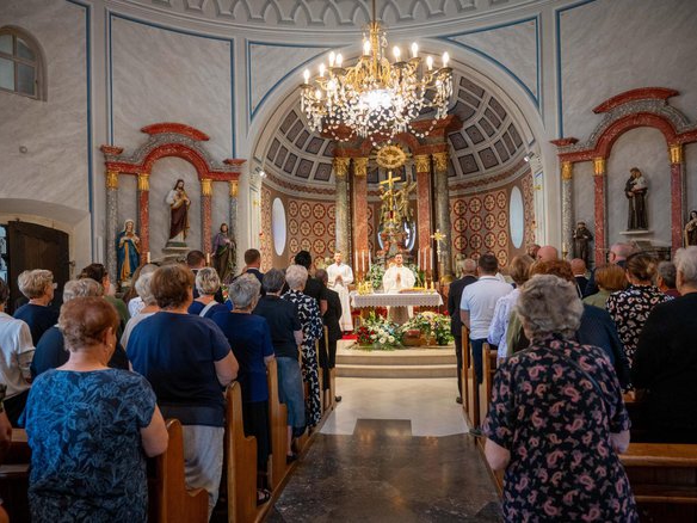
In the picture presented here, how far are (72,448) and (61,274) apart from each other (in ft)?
29.2

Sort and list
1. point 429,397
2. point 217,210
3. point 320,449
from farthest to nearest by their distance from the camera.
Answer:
point 217,210
point 429,397
point 320,449

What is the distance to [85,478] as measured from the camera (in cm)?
190

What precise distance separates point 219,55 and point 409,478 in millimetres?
9915

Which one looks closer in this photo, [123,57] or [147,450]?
[147,450]

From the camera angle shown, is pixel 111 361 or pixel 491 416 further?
pixel 111 361

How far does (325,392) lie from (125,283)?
549cm

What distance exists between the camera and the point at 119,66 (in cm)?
1060

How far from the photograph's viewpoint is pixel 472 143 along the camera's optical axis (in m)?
15.1

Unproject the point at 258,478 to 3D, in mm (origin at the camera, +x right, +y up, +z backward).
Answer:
(-608, -1460, -3888)

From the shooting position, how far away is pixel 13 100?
9.18 metres

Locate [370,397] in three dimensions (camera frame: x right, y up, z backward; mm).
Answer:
(271, -1668, -7133)

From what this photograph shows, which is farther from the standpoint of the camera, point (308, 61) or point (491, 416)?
point (308, 61)

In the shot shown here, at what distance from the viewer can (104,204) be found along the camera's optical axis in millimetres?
10386

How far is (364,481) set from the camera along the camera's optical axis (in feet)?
14.2

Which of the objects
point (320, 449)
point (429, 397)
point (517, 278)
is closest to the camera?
point (517, 278)

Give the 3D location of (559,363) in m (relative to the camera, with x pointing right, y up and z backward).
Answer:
(0.67, -0.32, -1.86)

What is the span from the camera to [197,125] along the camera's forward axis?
1154 cm

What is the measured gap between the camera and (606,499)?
185 centimetres

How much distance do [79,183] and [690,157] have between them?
1039cm

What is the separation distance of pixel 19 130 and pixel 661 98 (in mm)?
10651

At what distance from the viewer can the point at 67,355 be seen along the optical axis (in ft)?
9.46

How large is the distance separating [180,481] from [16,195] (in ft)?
27.8
